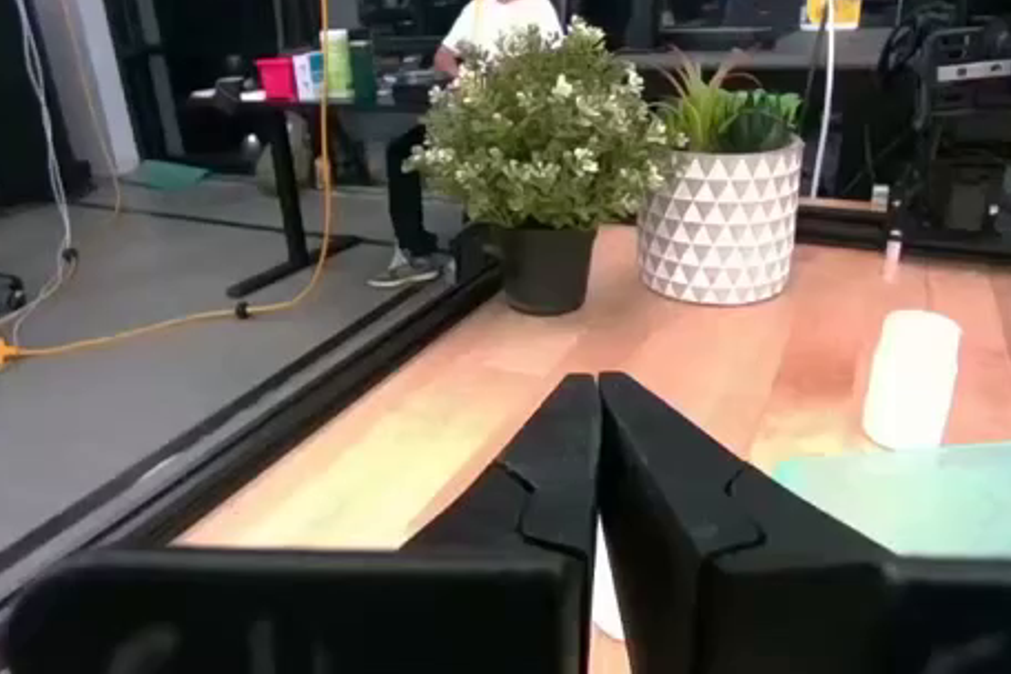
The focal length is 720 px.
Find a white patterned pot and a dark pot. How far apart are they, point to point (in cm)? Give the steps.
White patterned pot: pixel (719, 218), depth ≈ 54.6 cm
Dark pot: pixel (546, 253), depth ≈ 53.8 cm
Gap in the image plane ≈ 13.5 cm
Depth gap = 54.6 − 53.8 = 0.8 cm
Distance = √(gap in the image plane² + depth gap²) = √(13.5² + 0.8²) = 13.5 cm
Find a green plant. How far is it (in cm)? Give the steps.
Pixel: (546, 149)
Edge pixels: (462, 65), (639, 206)
Apparent size = √((639 − 462)² + (206 − 65)²) = 226 px
True size ≈ 15.9 cm
Distance = focal length × true size / apparent size = 720 × 15.9 / 226 = 50.7 cm
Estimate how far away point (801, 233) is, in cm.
70.7
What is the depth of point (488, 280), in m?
0.611
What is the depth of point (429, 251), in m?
2.908
